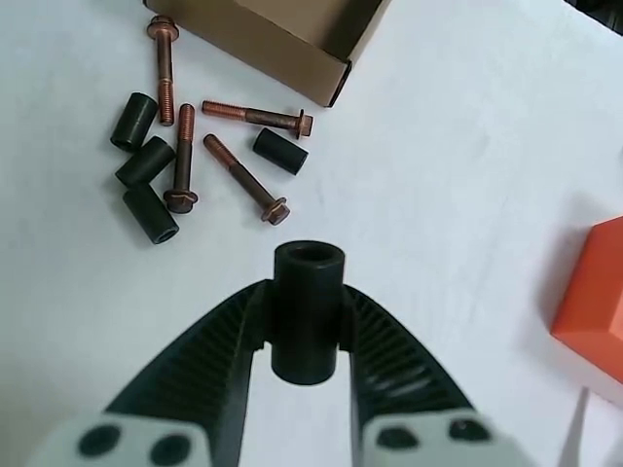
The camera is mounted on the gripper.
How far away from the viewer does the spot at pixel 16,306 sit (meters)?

It's roughly 0.244 m from the lens.

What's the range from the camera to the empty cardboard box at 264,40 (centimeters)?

Its depth is about 28.9 cm.

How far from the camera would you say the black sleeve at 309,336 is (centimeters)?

That's 13.3 cm.

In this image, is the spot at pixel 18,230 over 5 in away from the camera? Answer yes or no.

yes

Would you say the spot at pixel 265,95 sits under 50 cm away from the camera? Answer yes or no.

yes

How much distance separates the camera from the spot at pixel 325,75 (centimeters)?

Its depth is about 29.3 cm.

